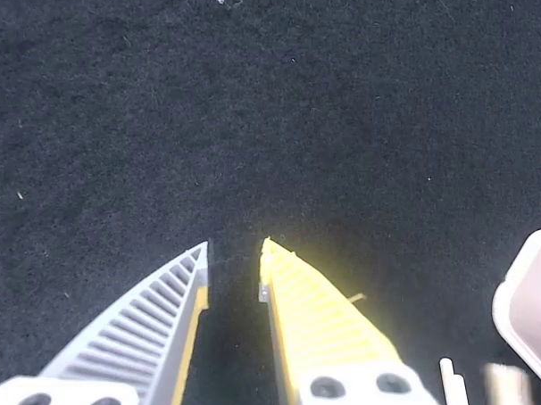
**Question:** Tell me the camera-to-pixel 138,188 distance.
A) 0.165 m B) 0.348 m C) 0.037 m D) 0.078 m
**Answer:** A

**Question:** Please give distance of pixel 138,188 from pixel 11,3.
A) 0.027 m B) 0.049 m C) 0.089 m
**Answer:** C

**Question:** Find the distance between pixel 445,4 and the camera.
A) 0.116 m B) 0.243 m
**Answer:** B

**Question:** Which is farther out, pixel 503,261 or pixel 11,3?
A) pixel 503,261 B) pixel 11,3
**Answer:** A

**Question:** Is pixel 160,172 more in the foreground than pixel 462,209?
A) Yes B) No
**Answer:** A

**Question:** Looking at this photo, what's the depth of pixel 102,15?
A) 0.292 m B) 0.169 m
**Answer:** B

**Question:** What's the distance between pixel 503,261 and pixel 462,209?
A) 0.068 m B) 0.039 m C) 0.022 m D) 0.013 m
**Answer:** B

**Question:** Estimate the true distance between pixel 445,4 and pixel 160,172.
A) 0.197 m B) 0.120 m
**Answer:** A

